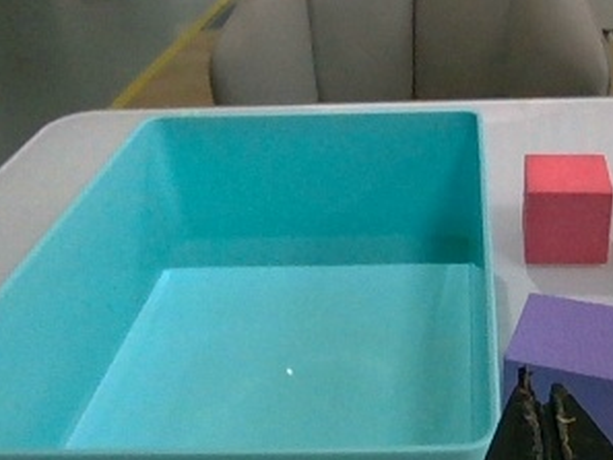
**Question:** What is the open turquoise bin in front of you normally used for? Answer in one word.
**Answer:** Storage

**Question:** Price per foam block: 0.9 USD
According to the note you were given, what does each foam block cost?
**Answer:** Each foam block costs 0.9 USD.

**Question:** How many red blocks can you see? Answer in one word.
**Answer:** One

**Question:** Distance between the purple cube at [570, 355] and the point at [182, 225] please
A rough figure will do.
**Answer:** 338 millimeters.

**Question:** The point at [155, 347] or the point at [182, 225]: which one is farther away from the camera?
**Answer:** The point at [182, 225].

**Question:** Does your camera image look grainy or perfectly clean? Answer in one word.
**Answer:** Grainy

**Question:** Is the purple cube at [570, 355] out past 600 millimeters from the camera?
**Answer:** No.

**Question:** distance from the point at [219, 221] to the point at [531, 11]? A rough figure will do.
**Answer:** 522 millimeters.

